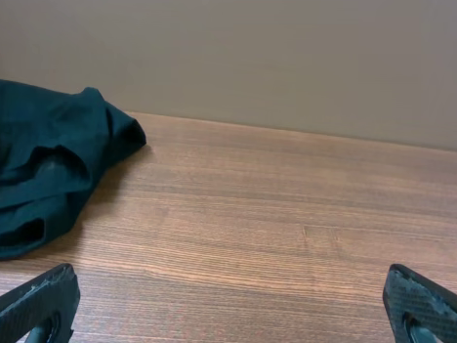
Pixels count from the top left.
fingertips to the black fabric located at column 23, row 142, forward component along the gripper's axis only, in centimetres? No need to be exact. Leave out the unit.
29
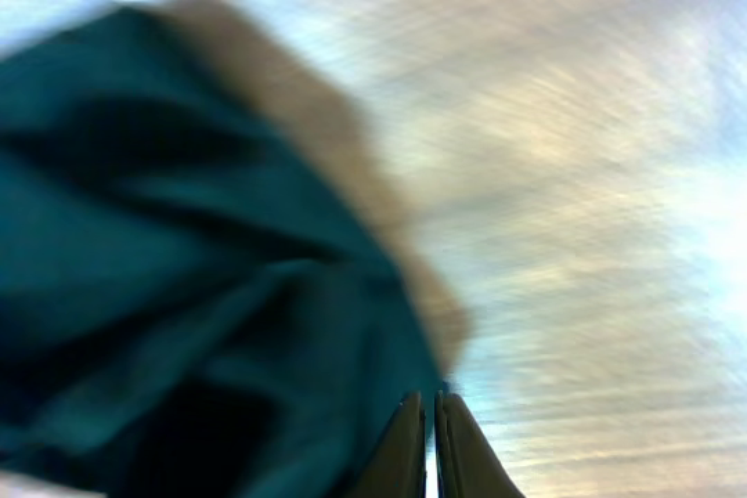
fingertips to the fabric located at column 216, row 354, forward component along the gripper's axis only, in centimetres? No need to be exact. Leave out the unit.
12
